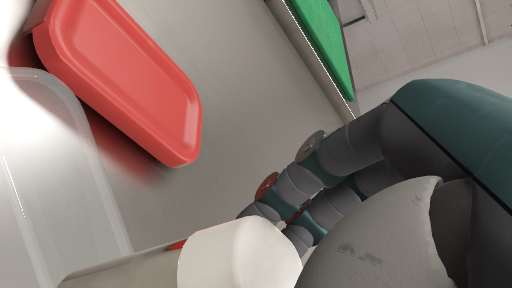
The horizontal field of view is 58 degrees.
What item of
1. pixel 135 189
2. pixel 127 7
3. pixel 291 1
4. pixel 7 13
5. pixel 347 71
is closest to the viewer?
pixel 7 13

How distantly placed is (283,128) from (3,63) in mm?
479

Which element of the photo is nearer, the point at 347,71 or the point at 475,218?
the point at 475,218

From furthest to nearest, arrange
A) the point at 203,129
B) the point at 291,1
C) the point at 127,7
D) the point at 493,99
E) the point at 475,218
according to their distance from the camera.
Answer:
the point at 291,1 → the point at 203,129 → the point at 127,7 → the point at 493,99 → the point at 475,218

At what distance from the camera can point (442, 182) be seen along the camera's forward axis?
92 mm

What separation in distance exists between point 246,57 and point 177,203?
1.084 feet

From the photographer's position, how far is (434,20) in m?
3.50

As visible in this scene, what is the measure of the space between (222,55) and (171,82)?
195 mm

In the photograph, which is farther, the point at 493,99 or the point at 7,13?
the point at 7,13

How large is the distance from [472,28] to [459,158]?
3948 millimetres

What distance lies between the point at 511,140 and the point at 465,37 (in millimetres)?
3992

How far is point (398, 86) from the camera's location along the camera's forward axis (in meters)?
3.91

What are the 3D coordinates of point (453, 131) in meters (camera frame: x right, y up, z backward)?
(0.040, 0.003, -0.094)

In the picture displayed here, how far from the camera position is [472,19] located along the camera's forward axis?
3503 mm

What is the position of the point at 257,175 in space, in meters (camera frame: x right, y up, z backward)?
(0.002, -0.039, -0.576)

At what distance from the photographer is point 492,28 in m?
3.57

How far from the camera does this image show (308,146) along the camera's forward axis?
0.555 feet

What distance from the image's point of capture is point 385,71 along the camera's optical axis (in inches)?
153.98

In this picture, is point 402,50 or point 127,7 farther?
point 402,50

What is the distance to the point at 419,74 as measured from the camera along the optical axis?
3869 mm

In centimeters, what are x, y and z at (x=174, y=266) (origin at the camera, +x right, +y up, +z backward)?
(-2.9, -4.3, -16.3)

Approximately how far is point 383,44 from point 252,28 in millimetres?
3165

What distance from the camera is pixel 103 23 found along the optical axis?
1.162ft
